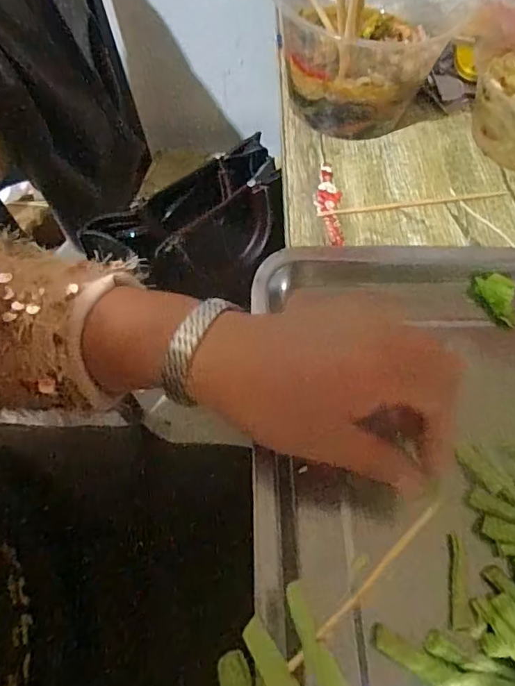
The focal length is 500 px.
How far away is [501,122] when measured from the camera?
0.374m

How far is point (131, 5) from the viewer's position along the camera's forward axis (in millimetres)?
720

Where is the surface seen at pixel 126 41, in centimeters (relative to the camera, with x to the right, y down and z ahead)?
(-22.9, -53.0, 78.7)

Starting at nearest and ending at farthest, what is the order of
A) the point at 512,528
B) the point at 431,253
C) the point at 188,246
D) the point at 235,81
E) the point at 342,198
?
1. the point at 512,528
2. the point at 431,253
3. the point at 342,198
4. the point at 188,246
5. the point at 235,81

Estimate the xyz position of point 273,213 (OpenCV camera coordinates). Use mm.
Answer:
(20, -158, 568)

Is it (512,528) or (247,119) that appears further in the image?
(247,119)

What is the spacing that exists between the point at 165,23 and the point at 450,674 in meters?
0.876

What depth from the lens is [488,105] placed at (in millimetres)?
375

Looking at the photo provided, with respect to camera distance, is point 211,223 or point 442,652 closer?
point 442,652

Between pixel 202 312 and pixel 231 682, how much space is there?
0.486 feet

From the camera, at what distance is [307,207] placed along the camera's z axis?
1.260 feet

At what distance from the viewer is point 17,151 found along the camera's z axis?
487 millimetres

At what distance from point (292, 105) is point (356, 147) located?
0.076 metres

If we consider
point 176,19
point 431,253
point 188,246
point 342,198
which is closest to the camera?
point 431,253

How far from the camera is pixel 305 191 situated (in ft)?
1.279

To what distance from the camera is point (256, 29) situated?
70.3cm

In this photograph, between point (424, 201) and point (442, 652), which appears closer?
point (442, 652)

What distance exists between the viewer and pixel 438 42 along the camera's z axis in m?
0.348

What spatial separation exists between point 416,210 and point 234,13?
0.526 m

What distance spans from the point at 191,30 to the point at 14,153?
1.439 feet

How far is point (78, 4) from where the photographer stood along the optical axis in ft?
1.597

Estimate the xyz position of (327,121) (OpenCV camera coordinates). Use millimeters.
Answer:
(63, -198, 407)

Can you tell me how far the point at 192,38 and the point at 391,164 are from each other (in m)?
0.555
